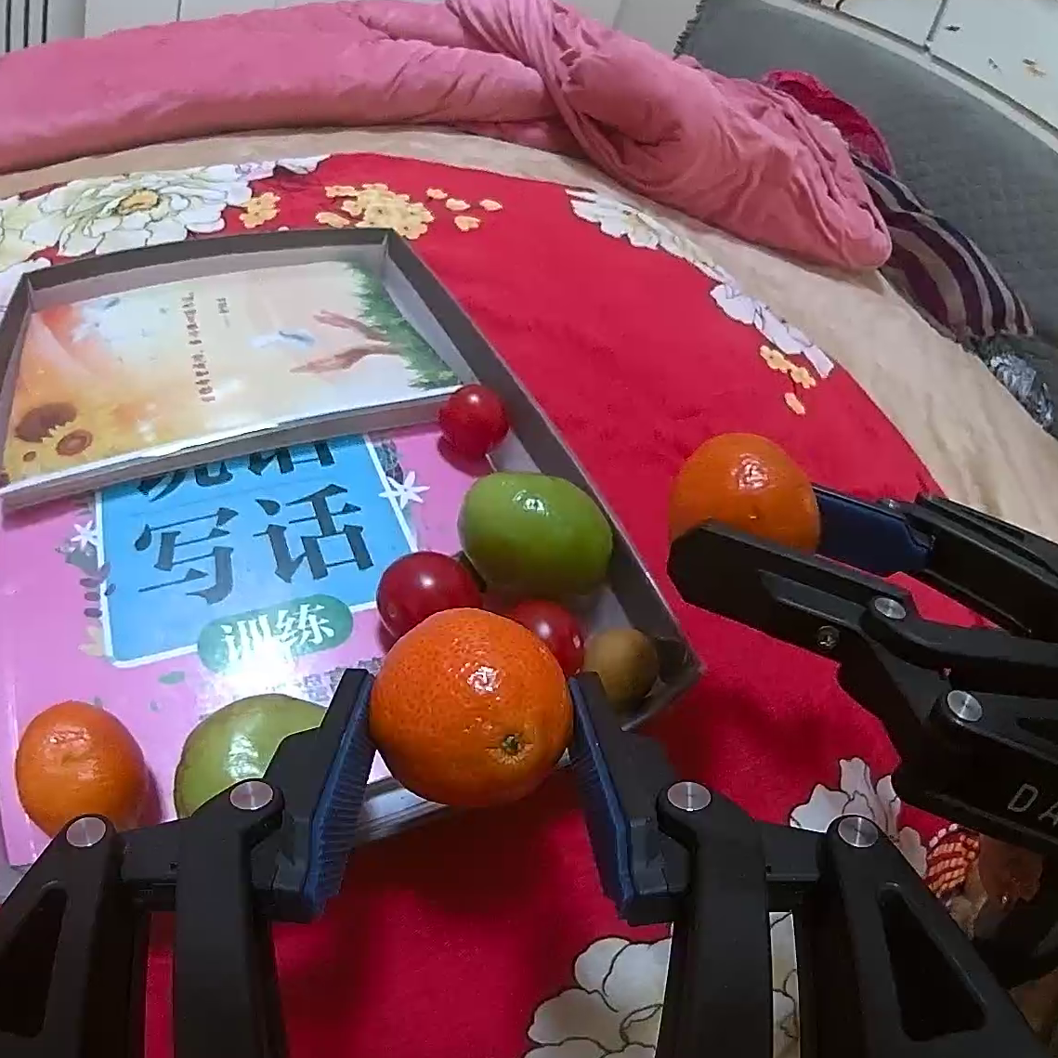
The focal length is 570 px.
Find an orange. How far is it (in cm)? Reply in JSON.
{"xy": [470, 700], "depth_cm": 9.6}
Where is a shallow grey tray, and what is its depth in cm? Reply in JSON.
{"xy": [630, 600], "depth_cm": 19.3}
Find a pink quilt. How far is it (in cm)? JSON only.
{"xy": [501, 59], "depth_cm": 56.4}
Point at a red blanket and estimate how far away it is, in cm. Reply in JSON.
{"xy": [470, 969], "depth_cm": 12.9}
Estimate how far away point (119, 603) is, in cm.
16.3
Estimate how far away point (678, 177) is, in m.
0.527
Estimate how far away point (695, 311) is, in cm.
36.1
